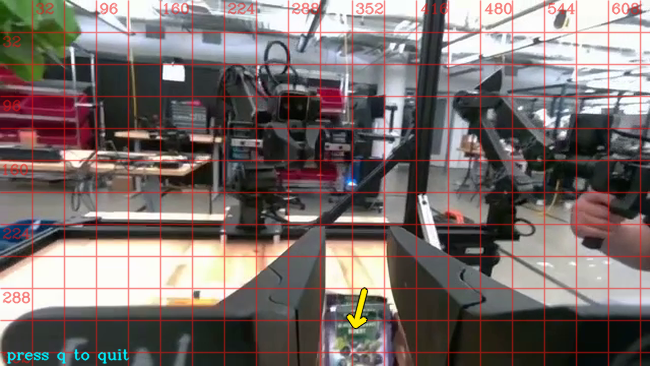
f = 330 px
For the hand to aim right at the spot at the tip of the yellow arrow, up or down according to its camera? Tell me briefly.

Down, as the camera sees it.

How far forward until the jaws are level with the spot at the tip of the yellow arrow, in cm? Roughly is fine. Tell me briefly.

Something like 16 centimetres.

